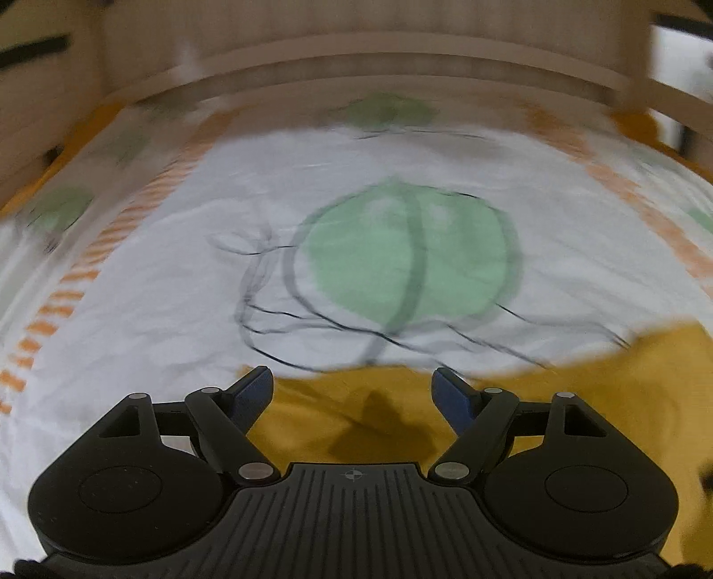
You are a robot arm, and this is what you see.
Measured from the camera, the closer of the spot at pixel 558,120 and the spot at pixel 193,544 is the spot at pixel 193,544.
Relative to the camera, the spot at pixel 145,178 sits at a depth of 0.56 m.
Out of the spot at pixel 558,389 and the spot at pixel 144,208, closest to the camera is the spot at pixel 558,389.
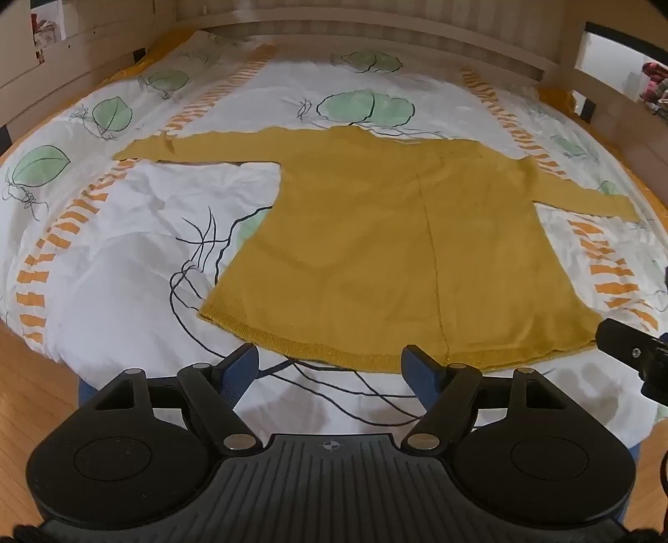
Measured from the camera, the closer of the spot at pixel 131,417 and the spot at pixel 447,334 is the spot at pixel 131,417.
Relative to the camera, the spot at pixel 531,145 sits at a depth of 0.61 m.
Out of the spot at pixel 89,130 and the spot at pixel 182,275, closest to the camera is the spot at pixel 182,275.
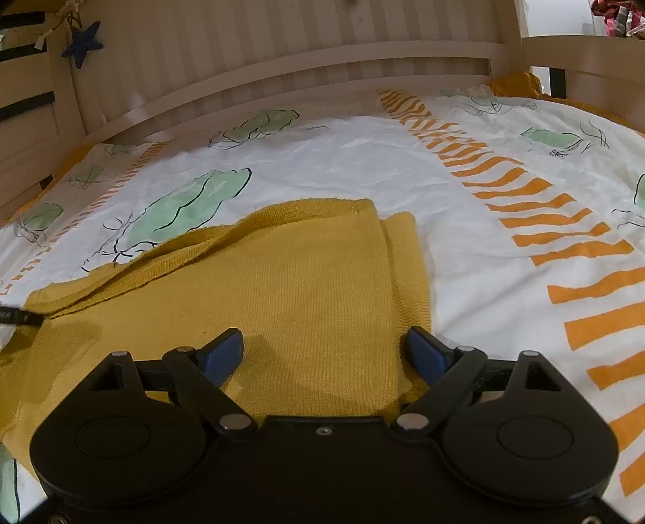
Measured from the camera, the closer of the spot at pixel 580,241 and the spot at pixel 131,278 is the spot at pixel 580,241.
Relative to the camera, the spot at pixel 249,333 sits at a depth of 0.16 m.
Out of the spot at pixel 454,321 and the spot at pixel 494,356, closest to the camera is the spot at pixel 494,356.
